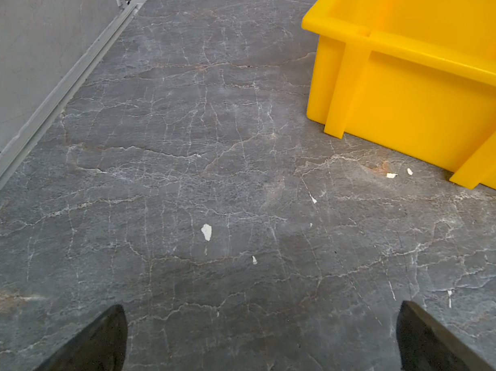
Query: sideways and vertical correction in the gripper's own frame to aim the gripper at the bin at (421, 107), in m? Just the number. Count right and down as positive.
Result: 0.097, -0.048
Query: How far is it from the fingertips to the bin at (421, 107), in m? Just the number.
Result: 0.146
